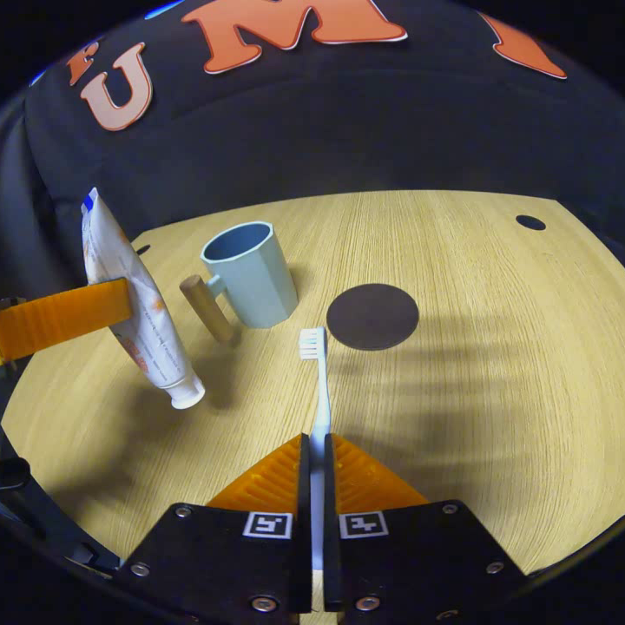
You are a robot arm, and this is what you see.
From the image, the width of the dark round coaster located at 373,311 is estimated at 3.4 in.
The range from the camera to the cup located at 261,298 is 10.0 in.
